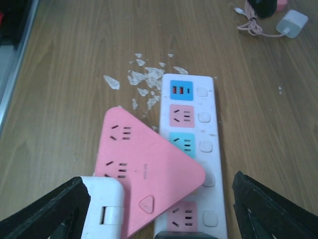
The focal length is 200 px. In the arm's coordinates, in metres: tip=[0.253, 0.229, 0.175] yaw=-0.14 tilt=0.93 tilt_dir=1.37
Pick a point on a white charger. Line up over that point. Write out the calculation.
White charger: at (293, 22)
Where the gripper would land: (151, 203)
Offset right in the picture ≈ 0.273 m
Offset up in the picture ≈ 0.327 m
Picture right, in the arm's axes = (cos(yaw), sin(yaw)) = (cos(-0.14), sin(-0.14)) = (0.990, -0.140)
Picture up, in the arm's axes = (-sin(yaw), cos(yaw)) = (0.140, 0.990)
Move = offset right * picture right + offset up * picture up = 0.273 * (0.990, -0.140) + 0.327 * (0.140, 0.990) = (0.316, 0.286) m
Goal = tip + move = (0.253, 0.229) + (0.316, 0.286) = (0.569, 0.515) m
Distance to move = sqrt(0.316^2 + 0.286^2) = 0.426 m
Lined up to begin with (within 0.02 m)? 0.426 >= 0.02, so no
